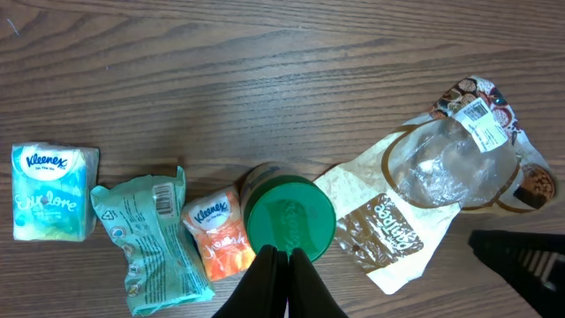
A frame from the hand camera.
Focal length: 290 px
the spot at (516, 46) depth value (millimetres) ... 313
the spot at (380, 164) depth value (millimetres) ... 301
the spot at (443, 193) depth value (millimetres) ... 295
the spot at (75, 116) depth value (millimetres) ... 240
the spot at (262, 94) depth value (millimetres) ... 268
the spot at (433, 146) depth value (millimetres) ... 290
